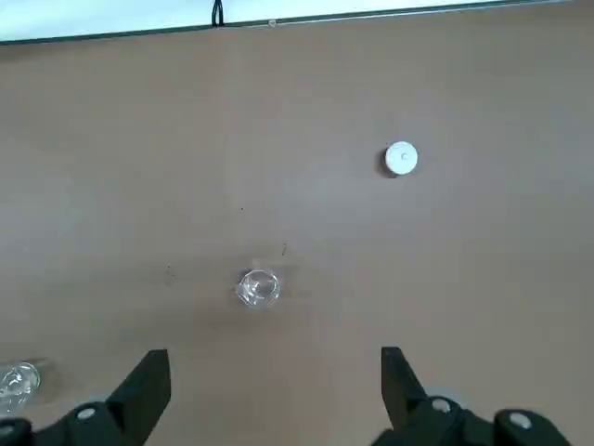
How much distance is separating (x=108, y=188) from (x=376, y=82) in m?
0.48

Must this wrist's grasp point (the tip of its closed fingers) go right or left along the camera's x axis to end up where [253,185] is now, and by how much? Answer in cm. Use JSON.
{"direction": "left", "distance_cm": 6.5}

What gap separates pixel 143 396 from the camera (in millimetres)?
116

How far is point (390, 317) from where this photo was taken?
23.94 inches

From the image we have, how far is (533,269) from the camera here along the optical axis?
2.002 feet

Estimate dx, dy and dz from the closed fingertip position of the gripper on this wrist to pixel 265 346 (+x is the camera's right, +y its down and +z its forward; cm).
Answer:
(-4.6, 15.1, 45.0)

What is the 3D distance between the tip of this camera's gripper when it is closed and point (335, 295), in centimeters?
46.1

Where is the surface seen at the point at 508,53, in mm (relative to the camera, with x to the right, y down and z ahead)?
(356, -290, 603)

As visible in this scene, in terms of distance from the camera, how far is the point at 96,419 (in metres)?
0.09

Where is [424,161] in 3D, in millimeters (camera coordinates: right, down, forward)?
(213, -107, 605)

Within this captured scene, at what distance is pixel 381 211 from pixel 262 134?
23.8 cm

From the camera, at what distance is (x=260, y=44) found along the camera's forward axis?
0.60m

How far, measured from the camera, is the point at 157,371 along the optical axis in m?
0.13

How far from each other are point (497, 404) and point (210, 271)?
54.3cm

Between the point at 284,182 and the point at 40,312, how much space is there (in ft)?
1.52

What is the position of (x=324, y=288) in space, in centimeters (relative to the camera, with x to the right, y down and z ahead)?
(4.4, 10.8, 60.6)

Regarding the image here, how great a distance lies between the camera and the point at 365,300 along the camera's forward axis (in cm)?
60.7

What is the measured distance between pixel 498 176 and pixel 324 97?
32.5cm

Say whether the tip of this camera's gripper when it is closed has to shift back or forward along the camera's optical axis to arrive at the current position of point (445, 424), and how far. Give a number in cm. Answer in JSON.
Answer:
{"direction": "back", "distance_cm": 6.7}

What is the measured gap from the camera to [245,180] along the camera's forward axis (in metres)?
0.60

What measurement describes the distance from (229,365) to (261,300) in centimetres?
12.3

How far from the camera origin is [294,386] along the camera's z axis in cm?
60.8
